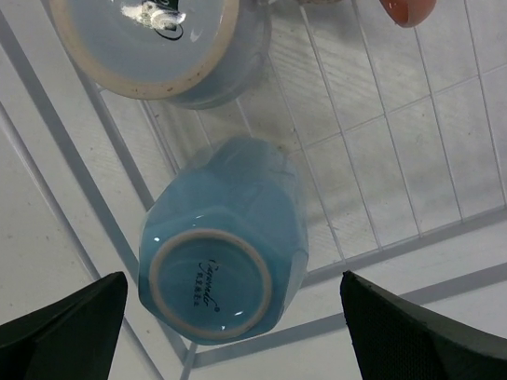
Locate a light blue cup with one point. 222,247
